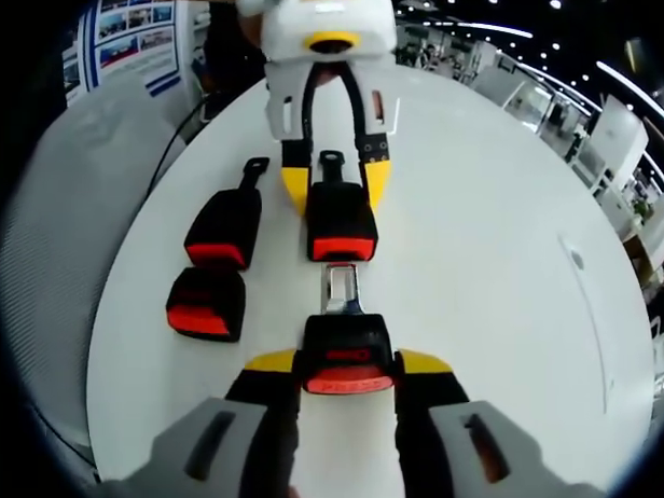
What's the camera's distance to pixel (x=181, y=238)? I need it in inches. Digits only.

7.1

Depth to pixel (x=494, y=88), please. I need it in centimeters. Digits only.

88.8

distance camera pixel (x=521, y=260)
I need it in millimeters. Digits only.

190

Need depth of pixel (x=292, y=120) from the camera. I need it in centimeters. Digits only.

14.8

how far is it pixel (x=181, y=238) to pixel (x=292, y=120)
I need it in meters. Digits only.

0.144

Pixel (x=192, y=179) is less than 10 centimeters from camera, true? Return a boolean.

False

